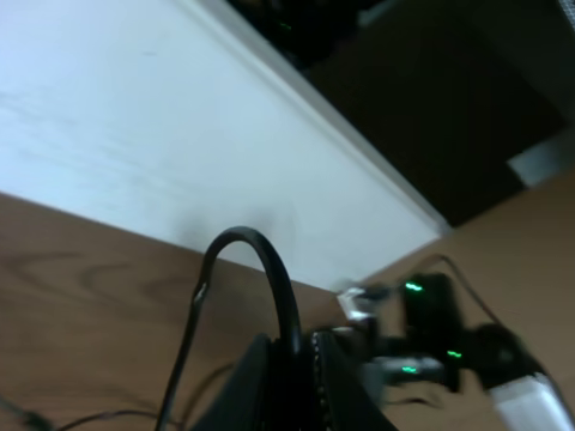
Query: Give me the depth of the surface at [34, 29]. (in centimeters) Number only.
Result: 37.5
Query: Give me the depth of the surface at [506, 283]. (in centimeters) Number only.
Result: 88.3
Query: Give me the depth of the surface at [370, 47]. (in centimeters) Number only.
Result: 124.7
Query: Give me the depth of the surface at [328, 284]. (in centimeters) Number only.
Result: 113.2
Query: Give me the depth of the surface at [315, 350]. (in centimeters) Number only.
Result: 8.2
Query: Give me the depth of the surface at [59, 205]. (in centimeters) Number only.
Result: 56.9
